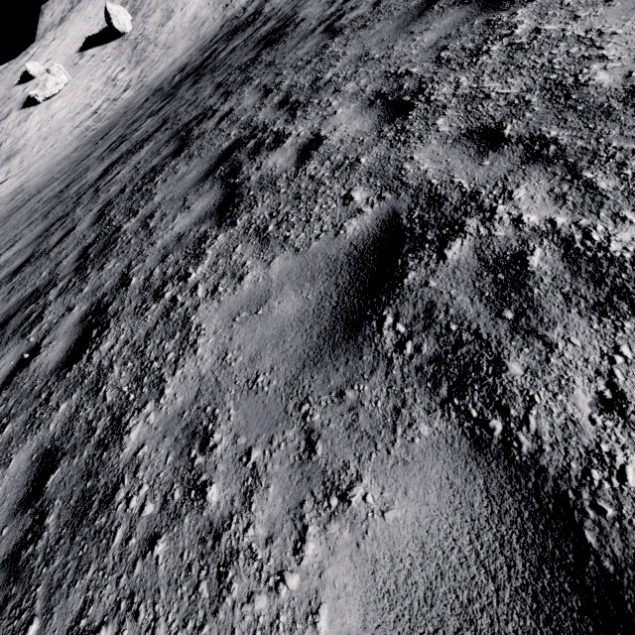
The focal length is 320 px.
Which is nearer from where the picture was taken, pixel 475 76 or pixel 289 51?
pixel 475 76

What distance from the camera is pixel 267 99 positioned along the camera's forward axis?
19.6 feet

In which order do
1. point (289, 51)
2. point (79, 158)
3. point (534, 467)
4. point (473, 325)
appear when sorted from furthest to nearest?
point (79, 158) → point (289, 51) → point (473, 325) → point (534, 467)

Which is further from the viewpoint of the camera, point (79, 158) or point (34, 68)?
point (34, 68)

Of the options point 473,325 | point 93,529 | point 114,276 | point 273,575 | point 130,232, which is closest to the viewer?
point 273,575

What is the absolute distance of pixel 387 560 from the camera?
1172 millimetres

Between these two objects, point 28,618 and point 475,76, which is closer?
point 28,618

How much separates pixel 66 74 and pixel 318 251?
3962 cm

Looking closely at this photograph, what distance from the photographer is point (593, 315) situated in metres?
1.39

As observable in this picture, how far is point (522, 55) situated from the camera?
292cm

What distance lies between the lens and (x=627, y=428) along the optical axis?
3.68ft

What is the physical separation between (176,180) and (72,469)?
473 cm

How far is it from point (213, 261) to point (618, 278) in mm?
2920

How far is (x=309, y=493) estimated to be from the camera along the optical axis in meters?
1.43

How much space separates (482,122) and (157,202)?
4.65m

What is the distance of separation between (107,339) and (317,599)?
2.89m

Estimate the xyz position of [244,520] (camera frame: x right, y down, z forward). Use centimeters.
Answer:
(-34, 95, 148)

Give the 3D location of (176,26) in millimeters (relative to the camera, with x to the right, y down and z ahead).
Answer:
(-11989, -24692, 26922)

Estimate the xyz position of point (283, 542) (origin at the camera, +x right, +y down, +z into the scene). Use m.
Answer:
(-0.15, 0.96, 1.36)

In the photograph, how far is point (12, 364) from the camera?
373 centimetres

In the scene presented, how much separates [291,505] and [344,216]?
81.4 inches

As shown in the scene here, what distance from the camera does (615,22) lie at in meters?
2.61

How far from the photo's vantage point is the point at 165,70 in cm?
2200
